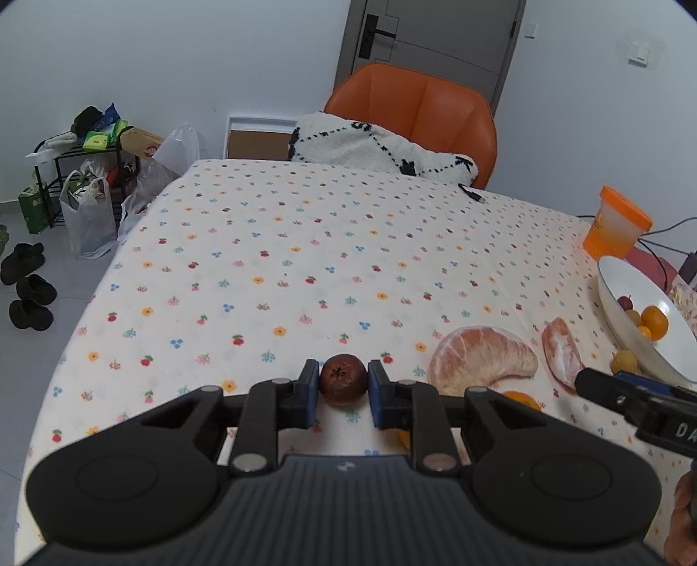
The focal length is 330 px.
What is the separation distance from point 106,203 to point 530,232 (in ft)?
4.972

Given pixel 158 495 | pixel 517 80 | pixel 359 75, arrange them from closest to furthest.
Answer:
pixel 158 495 < pixel 359 75 < pixel 517 80

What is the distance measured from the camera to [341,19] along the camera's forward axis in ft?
3.529

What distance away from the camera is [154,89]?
3.697 feet

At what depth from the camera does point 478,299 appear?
247 millimetres

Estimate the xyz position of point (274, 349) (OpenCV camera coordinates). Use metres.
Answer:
(-0.040, 0.033, 0.178)

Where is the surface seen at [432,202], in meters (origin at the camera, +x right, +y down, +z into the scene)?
(0.105, -0.108, 0.376)

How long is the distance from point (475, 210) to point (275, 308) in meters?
0.308

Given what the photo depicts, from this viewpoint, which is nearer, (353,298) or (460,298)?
(353,298)

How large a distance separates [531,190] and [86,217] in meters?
1.973

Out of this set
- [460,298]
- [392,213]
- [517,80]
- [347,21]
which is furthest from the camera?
[517,80]

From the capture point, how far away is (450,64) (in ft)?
4.090

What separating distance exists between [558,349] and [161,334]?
0.266 m

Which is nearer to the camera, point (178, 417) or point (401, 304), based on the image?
point (178, 417)

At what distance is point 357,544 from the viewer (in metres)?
0.039

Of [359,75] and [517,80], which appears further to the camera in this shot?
[517,80]

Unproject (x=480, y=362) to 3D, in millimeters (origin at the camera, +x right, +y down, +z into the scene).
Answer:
(80, 42, 178)

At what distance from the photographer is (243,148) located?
52.82 inches

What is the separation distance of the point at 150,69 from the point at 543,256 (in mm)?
1693

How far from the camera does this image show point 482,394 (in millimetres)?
95

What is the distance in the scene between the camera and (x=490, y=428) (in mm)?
71

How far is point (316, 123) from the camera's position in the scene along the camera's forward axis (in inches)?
27.95

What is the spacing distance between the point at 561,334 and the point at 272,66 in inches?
60.11
